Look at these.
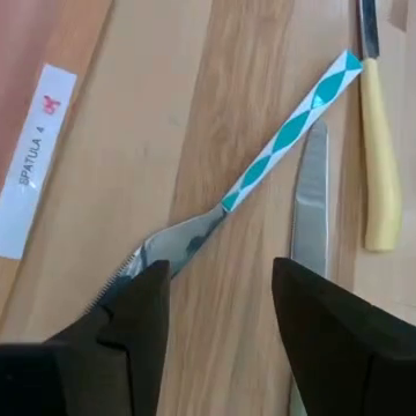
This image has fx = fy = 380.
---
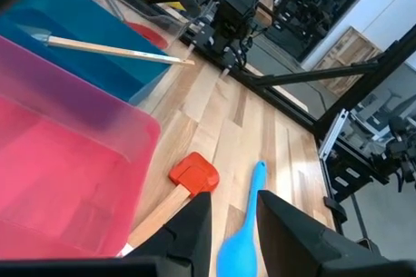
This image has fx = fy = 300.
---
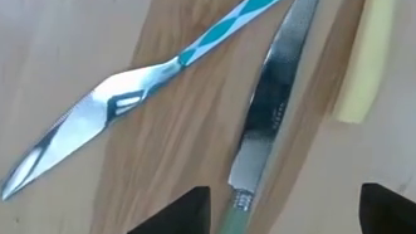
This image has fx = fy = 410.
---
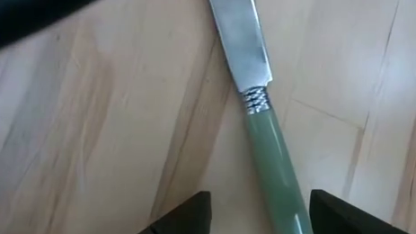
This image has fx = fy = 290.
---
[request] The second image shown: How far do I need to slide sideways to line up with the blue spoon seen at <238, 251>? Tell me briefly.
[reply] My estimate is 0.024 metres to the right.
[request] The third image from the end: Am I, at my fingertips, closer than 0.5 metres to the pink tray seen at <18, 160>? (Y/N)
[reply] Y
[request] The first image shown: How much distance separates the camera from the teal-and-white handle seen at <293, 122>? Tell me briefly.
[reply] Around 0.187 metres.
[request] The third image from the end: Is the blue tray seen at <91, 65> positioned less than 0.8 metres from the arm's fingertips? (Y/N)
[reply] Y
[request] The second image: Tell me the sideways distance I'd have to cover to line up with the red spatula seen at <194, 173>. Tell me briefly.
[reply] Around 0.035 metres to the left.
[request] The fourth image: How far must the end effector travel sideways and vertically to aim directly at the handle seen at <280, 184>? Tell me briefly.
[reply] I'd say 0.008 metres to the right and 0.004 metres up.
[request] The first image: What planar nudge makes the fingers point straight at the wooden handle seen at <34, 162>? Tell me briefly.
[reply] It needs 0.070 metres to the left and 0.024 metres up.
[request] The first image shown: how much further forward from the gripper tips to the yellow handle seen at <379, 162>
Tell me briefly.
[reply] 0.108 metres from the fingertips.
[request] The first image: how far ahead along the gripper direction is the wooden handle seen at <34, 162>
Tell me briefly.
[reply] That'd be 0.043 metres.
